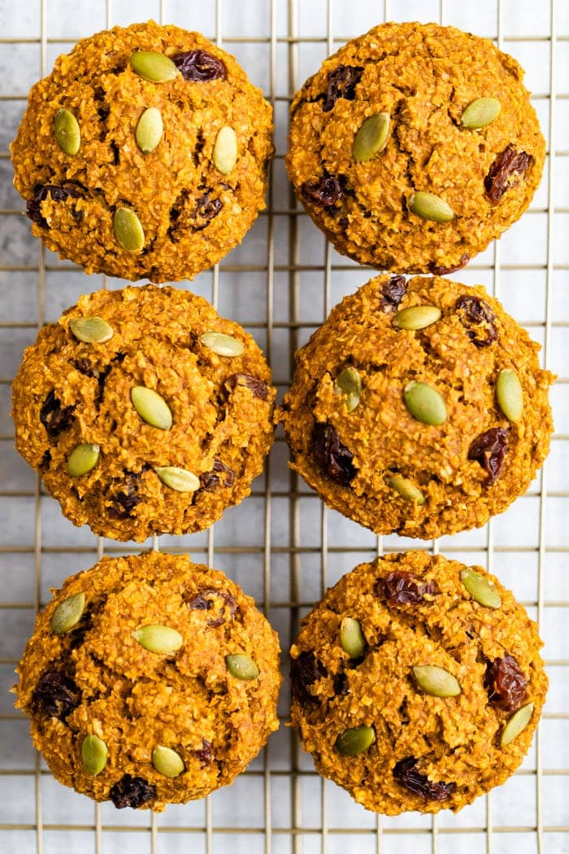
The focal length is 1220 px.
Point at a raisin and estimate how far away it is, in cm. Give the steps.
Location: (406, 588)
Opposite edges: (376, 585), (437, 592)
Size in pixels = √((437 − 376)² + (592 − 585)²) = 61 px
Actual size ≈ 1.7 cm
Distance = focal length × actual size ÷ size in pixels = 1220 × 1.7 ÷ 61 = 34.0 cm
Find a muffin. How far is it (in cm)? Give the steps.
Location: (418, 408)
Opposite edges: (280, 416), (546, 398)
Size in pixels = √((546 − 280)² + (416 − 398)²) = 267 px
Actual size ≈ 7.0 cm
Distance = focal length × actual size ÷ size in pixels = 1220 × 7.0 ÷ 267 = 32.0 cm
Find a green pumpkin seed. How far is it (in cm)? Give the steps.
Location: (510, 394)
Opposite edges: (505, 369), (514, 421)
Size in pixels = √((514 − 505)² + (421 − 369)²) = 53 px
Actual size ≈ 1.4 cm
Distance = focal length × actual size ÷ size in pixels = 1220 × 1.4 ÷ 53 = 32.2 cm
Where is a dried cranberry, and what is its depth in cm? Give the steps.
Location: (332, 455)
Opposite edges: (315, 423), (348, 483)
Size in pixels = √((348 − 315)² + (483 − 423)²) = 68 px
Actual size ≈ 1.8 cm
Distance = focal length × actual size ÷ size in pixels = 1220 × 1.8 ÷ 68 = 32.3 cm
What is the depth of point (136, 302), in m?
0.331
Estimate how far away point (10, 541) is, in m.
0.391
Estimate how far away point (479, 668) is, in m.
0.320
